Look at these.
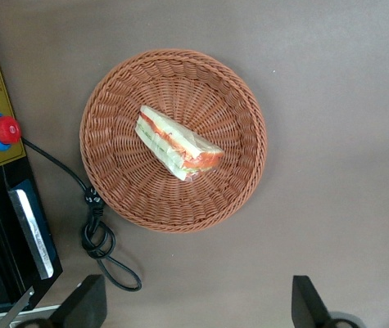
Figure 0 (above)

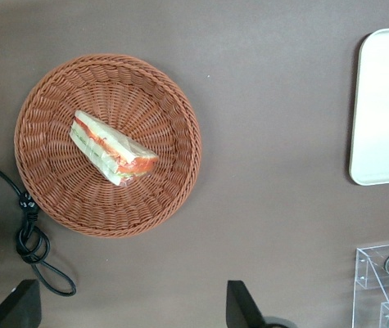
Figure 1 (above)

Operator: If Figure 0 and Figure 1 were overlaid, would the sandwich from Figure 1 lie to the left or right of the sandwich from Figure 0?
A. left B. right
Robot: A.
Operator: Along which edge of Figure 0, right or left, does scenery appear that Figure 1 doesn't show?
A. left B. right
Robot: A.
